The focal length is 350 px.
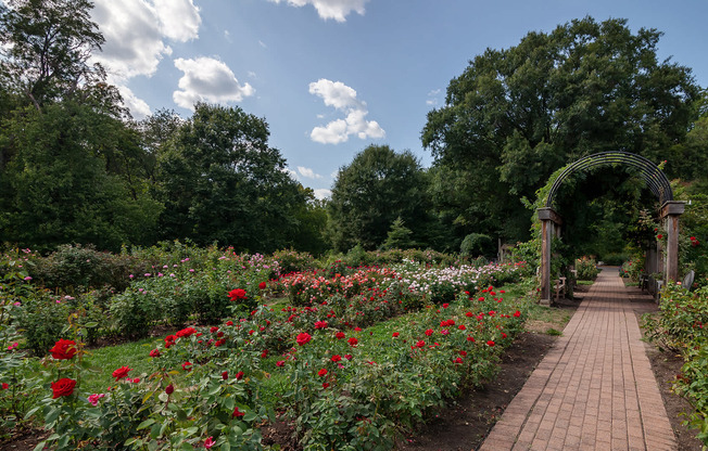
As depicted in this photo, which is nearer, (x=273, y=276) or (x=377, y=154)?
(x=273, y=276)

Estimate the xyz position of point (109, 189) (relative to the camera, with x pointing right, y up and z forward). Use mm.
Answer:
(-11646, 1730, 16500)

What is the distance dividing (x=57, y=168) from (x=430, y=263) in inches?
627

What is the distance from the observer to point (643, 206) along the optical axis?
9.74 m

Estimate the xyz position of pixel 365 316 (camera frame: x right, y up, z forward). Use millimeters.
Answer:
(199, -1582, 6055)

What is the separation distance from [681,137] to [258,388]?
23.0 meters

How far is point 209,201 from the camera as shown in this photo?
1903 cm

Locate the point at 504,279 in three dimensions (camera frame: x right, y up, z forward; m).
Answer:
(5.08, -1.82, 11.73)

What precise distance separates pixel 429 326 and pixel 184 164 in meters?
18.8

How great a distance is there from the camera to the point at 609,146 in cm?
1502

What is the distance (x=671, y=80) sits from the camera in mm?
15695

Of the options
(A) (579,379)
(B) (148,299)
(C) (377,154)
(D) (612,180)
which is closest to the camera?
(A) (579,379)

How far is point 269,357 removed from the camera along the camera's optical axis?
421 cm

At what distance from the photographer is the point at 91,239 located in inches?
593

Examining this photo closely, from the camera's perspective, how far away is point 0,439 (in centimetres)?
236

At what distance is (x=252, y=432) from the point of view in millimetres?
1626

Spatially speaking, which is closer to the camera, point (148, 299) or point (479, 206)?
point (148, 299)

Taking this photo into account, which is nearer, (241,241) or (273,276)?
(273,276)

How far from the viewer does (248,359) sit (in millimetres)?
2322

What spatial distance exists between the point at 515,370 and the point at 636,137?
16455 mm

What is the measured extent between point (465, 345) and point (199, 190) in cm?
1850

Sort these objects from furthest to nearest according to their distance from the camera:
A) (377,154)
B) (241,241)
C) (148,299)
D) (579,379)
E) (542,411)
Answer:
(377,154)
(241,241)
(148,299)
(579,379)
(542,411)

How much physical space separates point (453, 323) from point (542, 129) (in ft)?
52.9
